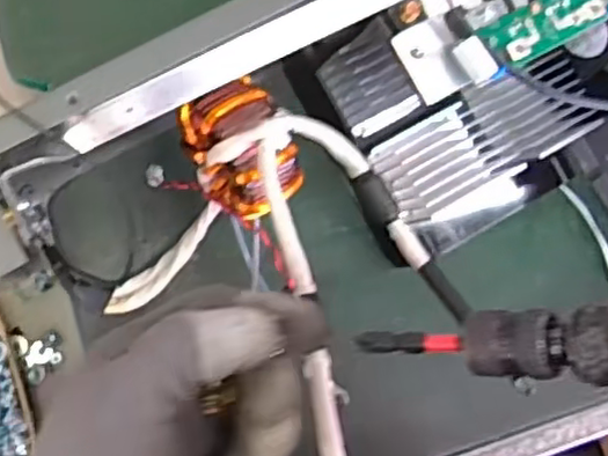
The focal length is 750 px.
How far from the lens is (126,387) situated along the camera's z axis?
0.23 metres

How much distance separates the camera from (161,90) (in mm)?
353

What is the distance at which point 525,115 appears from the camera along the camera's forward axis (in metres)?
0.51

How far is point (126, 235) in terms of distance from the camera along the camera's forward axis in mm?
516

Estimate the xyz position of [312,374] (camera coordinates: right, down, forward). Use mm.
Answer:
(2, 67, 350)

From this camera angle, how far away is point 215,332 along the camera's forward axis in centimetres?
24.3

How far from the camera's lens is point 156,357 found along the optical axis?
23.6cm

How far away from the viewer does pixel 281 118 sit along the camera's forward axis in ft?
1.32

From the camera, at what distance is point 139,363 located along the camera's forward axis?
234mm

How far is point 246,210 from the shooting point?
1.427 feet
